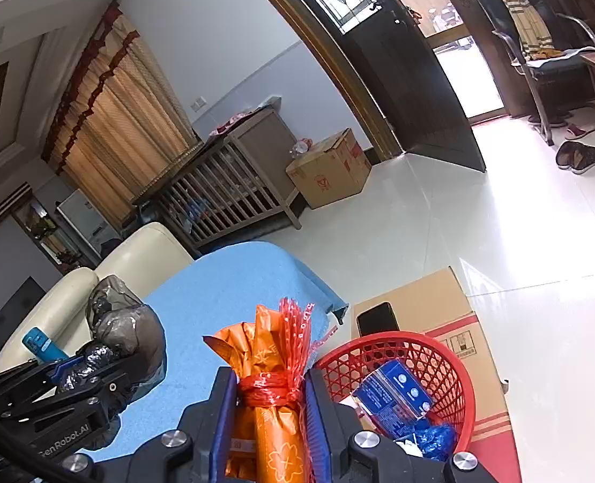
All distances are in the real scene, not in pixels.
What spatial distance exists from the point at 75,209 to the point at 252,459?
16.406 feet

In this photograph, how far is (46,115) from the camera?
3.198 metres

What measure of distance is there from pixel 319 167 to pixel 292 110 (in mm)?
631

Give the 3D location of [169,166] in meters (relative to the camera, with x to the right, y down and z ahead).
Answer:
(-1.335, -0.834, 3.262)

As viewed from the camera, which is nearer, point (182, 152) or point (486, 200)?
point (486, 200)

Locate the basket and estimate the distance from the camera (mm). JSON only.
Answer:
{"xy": [400, 372], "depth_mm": 369}

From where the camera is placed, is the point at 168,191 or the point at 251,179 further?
the point at 168,191

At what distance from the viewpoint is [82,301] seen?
908 millimetres

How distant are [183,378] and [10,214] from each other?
488.9 cm

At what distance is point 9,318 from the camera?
2.955m

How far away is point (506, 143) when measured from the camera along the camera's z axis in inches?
66.22

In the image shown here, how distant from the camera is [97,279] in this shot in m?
0.977

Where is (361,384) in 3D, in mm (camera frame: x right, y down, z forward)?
(83, 175, 376)

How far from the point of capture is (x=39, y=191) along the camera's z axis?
3811 millimetres

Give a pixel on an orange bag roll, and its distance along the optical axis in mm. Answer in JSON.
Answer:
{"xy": [271, 426], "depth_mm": 92}

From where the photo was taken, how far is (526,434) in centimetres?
55.2

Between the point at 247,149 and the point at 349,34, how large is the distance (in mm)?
1062

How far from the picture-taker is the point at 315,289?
526 mm

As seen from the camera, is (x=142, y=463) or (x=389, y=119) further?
(x=389, y=119)
